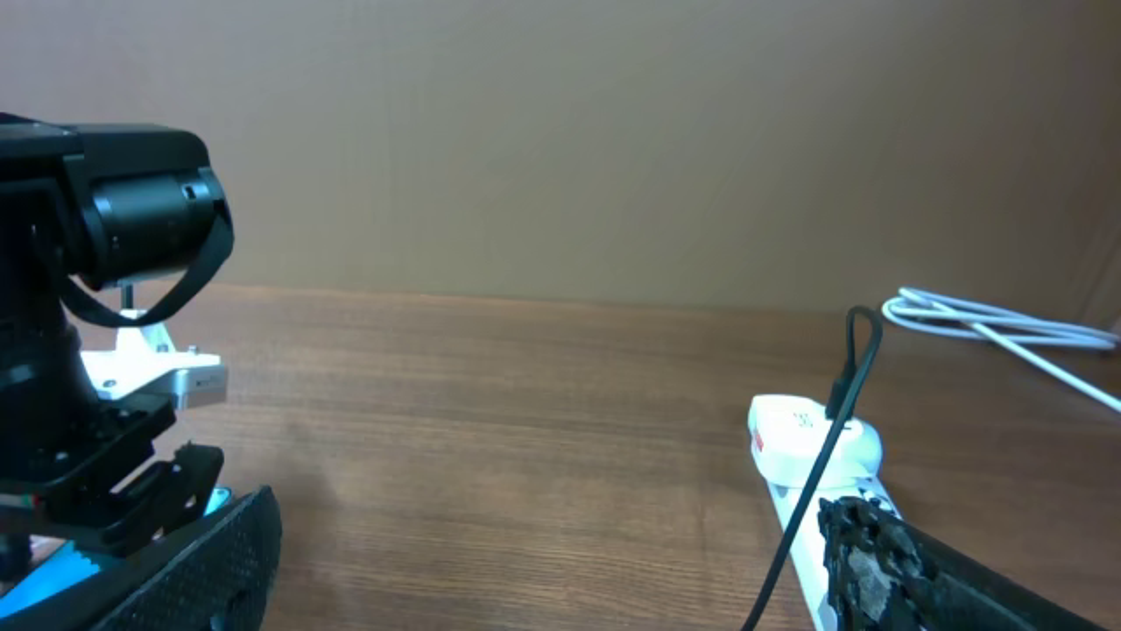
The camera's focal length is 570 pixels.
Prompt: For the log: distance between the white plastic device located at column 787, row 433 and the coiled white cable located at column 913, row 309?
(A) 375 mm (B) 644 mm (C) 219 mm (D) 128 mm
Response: A

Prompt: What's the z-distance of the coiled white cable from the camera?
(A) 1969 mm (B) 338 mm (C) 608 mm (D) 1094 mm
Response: C

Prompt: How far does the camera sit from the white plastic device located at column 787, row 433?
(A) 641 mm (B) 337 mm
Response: B

